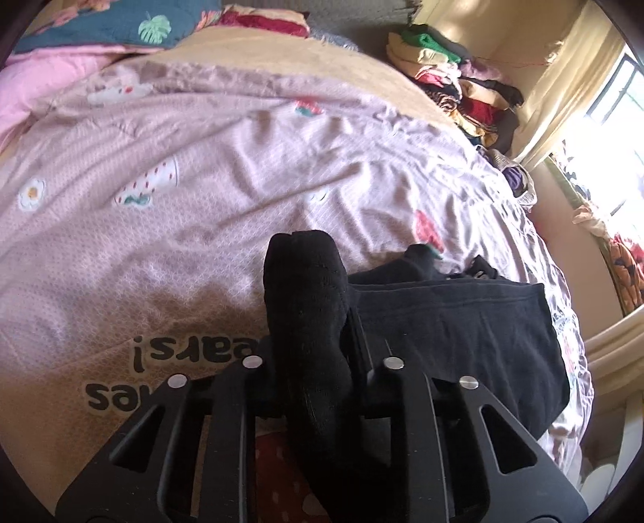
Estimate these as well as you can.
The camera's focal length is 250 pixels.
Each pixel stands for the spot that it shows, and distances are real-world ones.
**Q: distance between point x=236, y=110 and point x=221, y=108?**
20mm

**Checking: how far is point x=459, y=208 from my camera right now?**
343mm

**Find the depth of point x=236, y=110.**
258mm

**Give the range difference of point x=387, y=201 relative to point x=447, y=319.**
105mm

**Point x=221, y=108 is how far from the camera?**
253mm

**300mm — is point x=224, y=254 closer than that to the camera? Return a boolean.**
True

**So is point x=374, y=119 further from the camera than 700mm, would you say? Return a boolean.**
False

